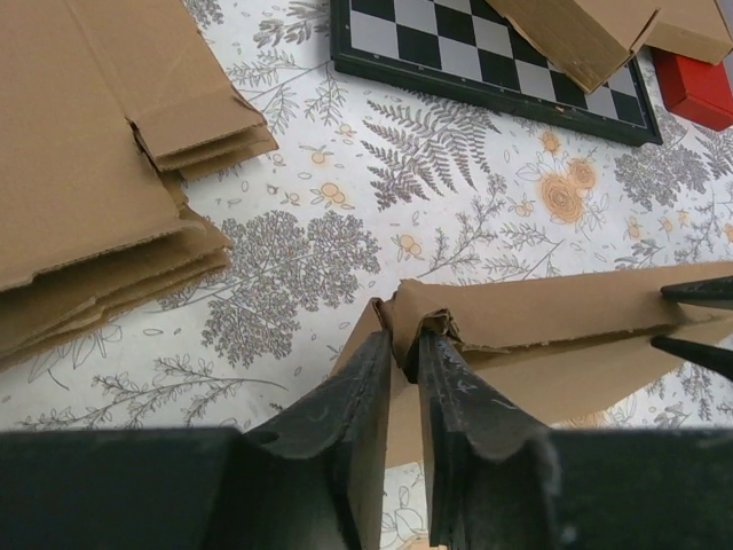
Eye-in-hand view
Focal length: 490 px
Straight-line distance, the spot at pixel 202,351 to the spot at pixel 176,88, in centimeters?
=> about 14 centimeters
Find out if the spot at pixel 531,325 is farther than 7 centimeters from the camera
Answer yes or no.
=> yes
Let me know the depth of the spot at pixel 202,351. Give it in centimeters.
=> about 26 centimeters
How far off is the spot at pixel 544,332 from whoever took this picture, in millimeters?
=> about 164 millimeters
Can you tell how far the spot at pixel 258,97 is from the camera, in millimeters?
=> about 329 millimeters
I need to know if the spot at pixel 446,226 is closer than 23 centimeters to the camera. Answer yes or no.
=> no
